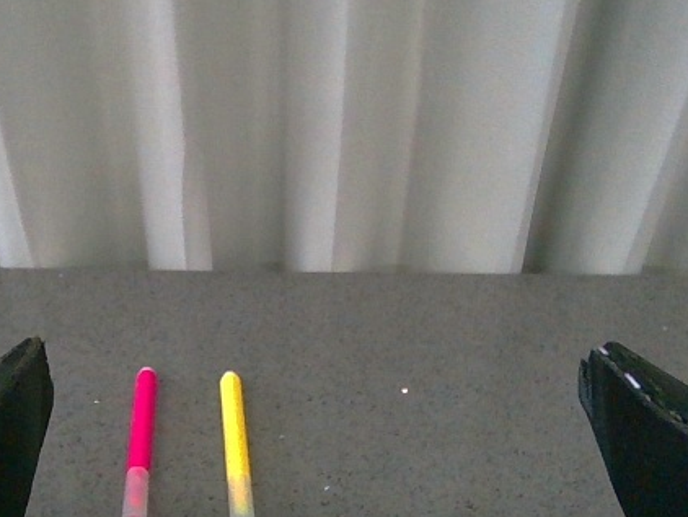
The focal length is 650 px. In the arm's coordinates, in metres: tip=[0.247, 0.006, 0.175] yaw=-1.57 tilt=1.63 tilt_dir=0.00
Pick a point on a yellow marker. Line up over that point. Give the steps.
Yellow marker: pixel (240, 449)
Where the gripper would land: below the image
Gap right in the image ≈ -0.024 m
Gap up in the image ≈ 0.244 m
Image right, in the arm's axes = (cos(yaw), sin(yaw)) = (cos(-1.57), sin(-1.57)) = (0.001, -1.000)
Image up, in the arm's axes = (-sin(yaw), cos(yaw)) = (1.000, 0.001)
Move = gap right × image right + gap up × image up = -0.024 × (0.001, -1.000) + 0.244 × (1.000, 0.001) = (0.244, 0.024) m
Goal = tip + move = (0.247, 0.006) + (0.244, 0.024) = (0.491, 0.030) m
Distance to move = √(0.244² + 0.024²) = 0.245 m
Lined up to begin with (within 0.02 m)? 0.245 ≥ 0.02, so no
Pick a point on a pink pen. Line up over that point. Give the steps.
Pink pen: pixel (137, 442)
Where the gripper would land: below the image
Gap right in the image ≈ -0.095 m
Gap up in the image ≈ 0.251 m
Image right, in the arm's axes = (cos(yaw), sin(yaw)) = (cos(-1.57), sin(-1.57)) = (0.001, -1.000)
Image up, in the arm's axes = (-sin(yaw), cos(yaw)) = (1.000, 0.001)
Move = gap right × image right + gap up × image up = -0.095 × (0.001, -1.000) + 0.251 × (1.000, 0.001) = (0.251, 0.095) m
Goal = tip + move = (0.247, 0.006) + (0.251, 0.095) = (0.498, 0.101) m
Distance to move = √(0.251² + 0.095²) = 0.268 m
Lined up to begin with (within 0.02 m)? 0.268 ≥ 0.02, so no
